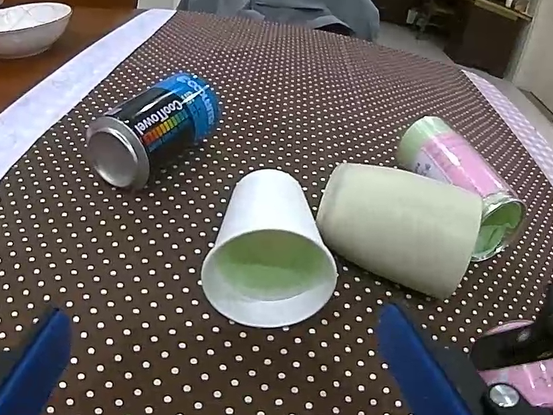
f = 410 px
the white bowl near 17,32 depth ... 50.1 cm.
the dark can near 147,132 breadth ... 5.9 cm.
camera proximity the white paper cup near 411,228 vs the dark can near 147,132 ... The white paper cup.
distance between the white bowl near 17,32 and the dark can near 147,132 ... 36.5 cm.
